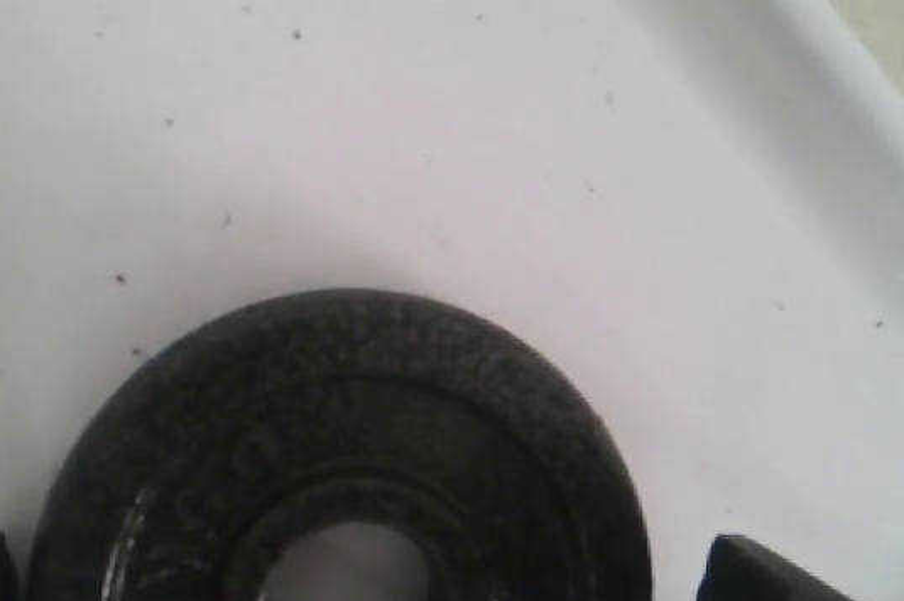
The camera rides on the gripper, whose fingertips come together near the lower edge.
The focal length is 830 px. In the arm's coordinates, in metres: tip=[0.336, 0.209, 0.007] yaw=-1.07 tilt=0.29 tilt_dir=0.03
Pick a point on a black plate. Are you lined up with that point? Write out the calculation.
Black plate: pixel (348, 559)
Going straight down, the gripper lands at: (343, 557)
Gap right in the picture ≈ 0.001 m
Gap up in the picture ≈ 0.000 m
Picture right, in the arm's axes = (cos(yaw), sin(yaw)) = (cos(-1.07), sin(-1.07)) = (0.480, -0.877)
Picture up, in the arm's axes = (-sin(yaw), cos(yaw)) = (0.877, 0.480)
Move = gap right * picture right + gap up * picture up = 0.001 * (0.480, -0.877) + 0.000 * (0.877, 0.480) = (0.000, -0.001) m
New position = tip + move = (0.336, 0.209) + (0.000, -0.001) = (0.336, 0.208) m
Length of the move = sqrt(0.000^2 + (-0.001)^2) = 0.001 m
Lined up (within 0.02 m)? 0.001 < 0.02, so yes
